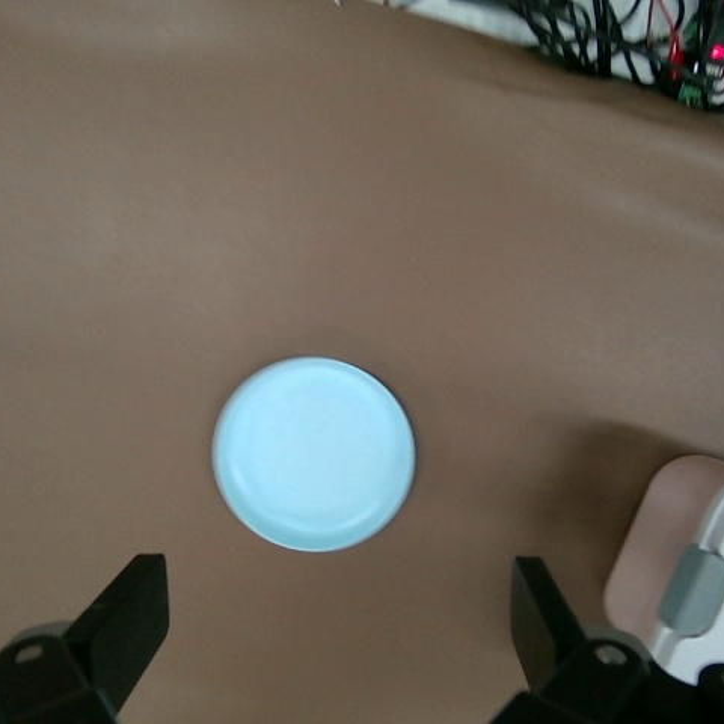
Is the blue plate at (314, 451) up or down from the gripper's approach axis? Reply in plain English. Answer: Shift down.
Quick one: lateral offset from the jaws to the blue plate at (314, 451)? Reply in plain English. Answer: My estimate is 49 mm left.
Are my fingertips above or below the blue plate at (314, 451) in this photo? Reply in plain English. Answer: The fingertips appear below the blue plate at (314, 451) in the photo.
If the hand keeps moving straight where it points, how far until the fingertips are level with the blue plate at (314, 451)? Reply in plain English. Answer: Still 392 mm.
